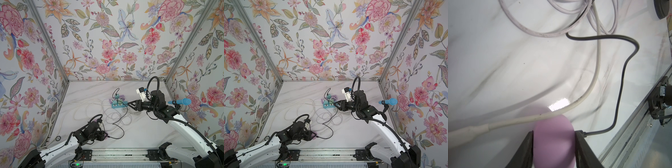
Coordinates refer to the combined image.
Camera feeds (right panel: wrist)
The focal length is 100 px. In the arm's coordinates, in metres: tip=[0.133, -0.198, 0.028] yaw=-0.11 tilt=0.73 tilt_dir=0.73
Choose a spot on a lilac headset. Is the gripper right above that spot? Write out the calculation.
Lilac headset: at (552, 149)
Where the gripper would land: (555, 137)
Gap right in the image ≈ -0.011 m
Gap up in the image ≈ 0.000 m
Image right, in the arm's axes = (cos(yaw), sin(yaw)) = (cos(-0.11), sin(-0.11)) = (0.994, -0.110)
Image up, in the arm's axes = (-sin(yaw), cos(yaw)) = (0.110, 0.994)
Move = gap right × image right + gap up × image up = -0.011 × (0.994, -0.110) + 0.000 × (0.110, 0.994) = (-0.011, 0.001) m
Target = tip + move = (0.133, -0.198) + (-0.011, 0.001) = (0.122, -0.197) m
Distance to move = √((-0.011)² + 0.001²) = 0.011 m
Lined up (within 0.02 m)? 0.011 < 0.02, so yes
